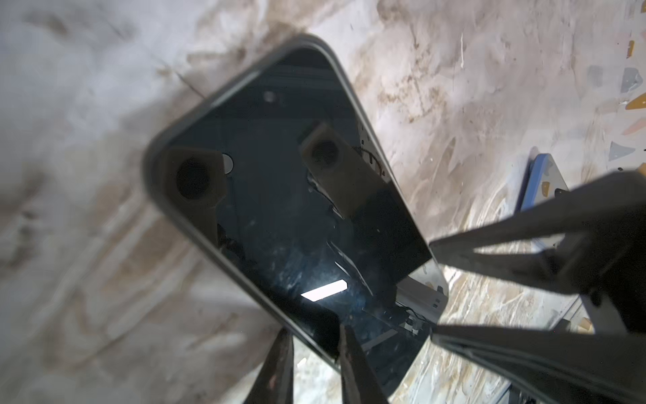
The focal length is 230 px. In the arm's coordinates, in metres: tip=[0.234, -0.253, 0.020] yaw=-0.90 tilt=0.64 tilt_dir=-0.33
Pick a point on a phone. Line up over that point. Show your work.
Phone: pixel (267, 174)
Spot straight below the gripper: (316, 343)
Gap right in the image ≈ -0.017 m
Gap up in the image ≈ 0.065 m
Image right, in the arm's axes = (cos(yaw), sin(yaw)) = (cos(-0.90), sin(-0.90)) = (0.622, -0.783)
Image up, in the arm's axes = (-sin(yaw), cos(yaw)) = (0.783, 0.622)
Move = gap right * image right + gap up * image up = -0.017 * (0.622, -0.783) + 0.065 * (0.783, 0.622) = (0.040, 0.054) m
Goal = tip + move = (0.234, -0.253) + (0.040, 0.054) = (0.274, -0.199) m
Distance to move = sqrt(0.040^2 + 0.054^2) = 0.067 m
Lined up before moving (within 0.02 m)? 0.067 >= 0.02, so no
